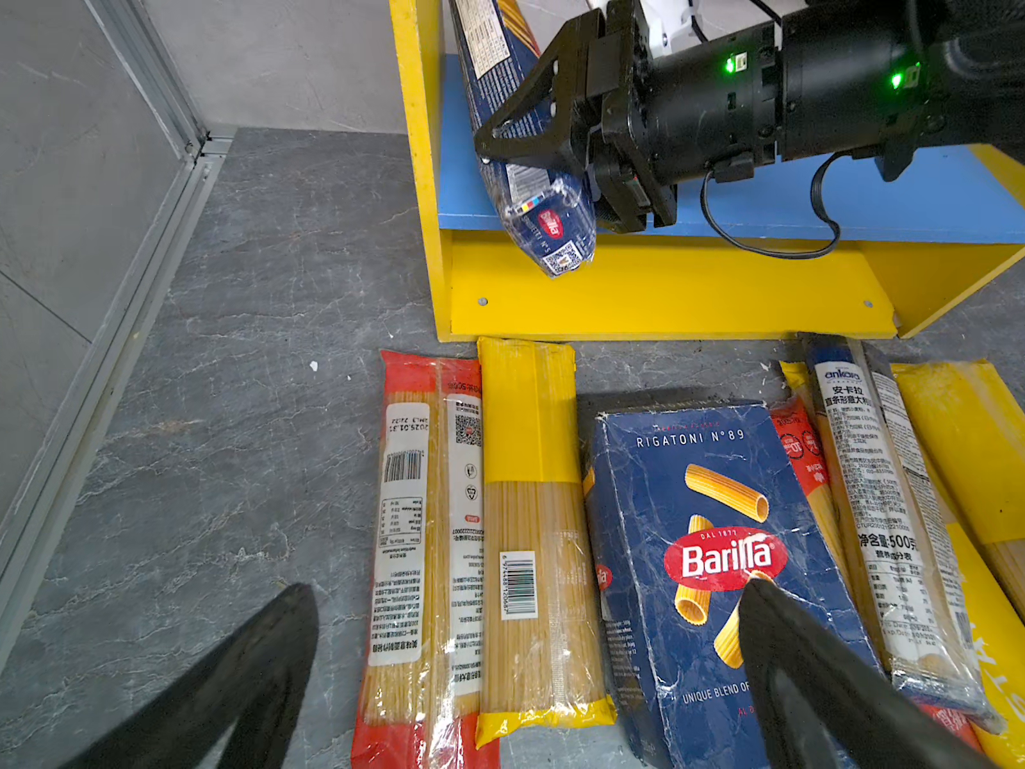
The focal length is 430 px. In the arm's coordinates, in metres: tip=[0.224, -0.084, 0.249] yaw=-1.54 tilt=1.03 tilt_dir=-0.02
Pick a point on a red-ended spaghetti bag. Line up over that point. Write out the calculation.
Red-ended spaghetti bag: pixel (421, 532)
Spot straight below the gripper: (498, 647)
Error right in the picture ≈ -0.055 m
Error up in the picture ≈ 0.064 m
Picture right, in the arm's axes = (cos(yaw), sin(yaw)) = (cos(-1.54), sin(-1.54)) = (0.031, -1.000)
Picture up, in the arm's axes = (-sin(yaw), cos(yaw)) = (1.000, 0.031)
Move = error right · picture right + error up · picture up = -0.055 · (0.031, -1.000) + 0.064 · (1.000, 0.031) = (0.062, 0.057) m
Target = tip + move = (0.224, -0.084) + (0.062, 0.057) = (0.286, -0.027) m
Distance to move = √(0.062² + 0.057²) = 0.084 m
Lined up to begin with (within 0.02 m)? 0.084 ≥ 0.02, so no
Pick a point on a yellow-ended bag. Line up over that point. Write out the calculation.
Yellow-ended bag: pixel (533, 532)
Spot straight below the gripper: (498, 647)
Error right in the picture ≈ 0.023 m
Error up in the picture ≈ 0.065 m
Picture right, in the arm's axes = (cos(yaw), sin(yaw)) = (cos(-1.54), sin(-1.54)) = (0.031, -1.000)
Picture up, in the arm's axes = (-sin(yaw), cos(yaw)) = (1.000, 0.031)
Move = error right · picture right + error up · picture up = 0.023 · (0.031, -1.000) + 0.065 · (1.000, 0.031) = (0.066, -0.021) m
Target = tip + move = (0.224, -0.084) + (0.066, -0.021) = (0.290, -0.105) m
Distance to move = √(0.066² + (-0.021)²) = 0.069 m
Lined up to begin with (within 0.02 m)? 0.069 ≥ 0.02, so no
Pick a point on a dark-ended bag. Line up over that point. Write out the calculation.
Dark-ended bag: pixel (879, 498)
Spot straight below the gripper: (498, 647)
Error right in the picture ≈ 0.279 m
Error up in the picture ≈ 0.085 m
Picture right, in the arm's axes = (cos(yaw), sin(yaw)) = (cos(-1.54), sin(-1.54)) = (0.031, -1.000)
Picture up, in the arm's axes = (-sin(yaw), cos(yaw)) = (1.000, 0.031)
Move = error right · picture right + error up · picture up = 0.279 · (0.031, -1.000) + 0.085 · (1.000, 0.031) = (0.094, -0.276) m
Target = tip + move = (0.224, -0.084) + (0.094, -0.276) = (0.318, -0.360) m
Distance to move = √(0.094² + (-0.276)²) = 0.292 m
Lined up to begin with (within 0.02 m)? 0.292 ≥ 0.02, so no
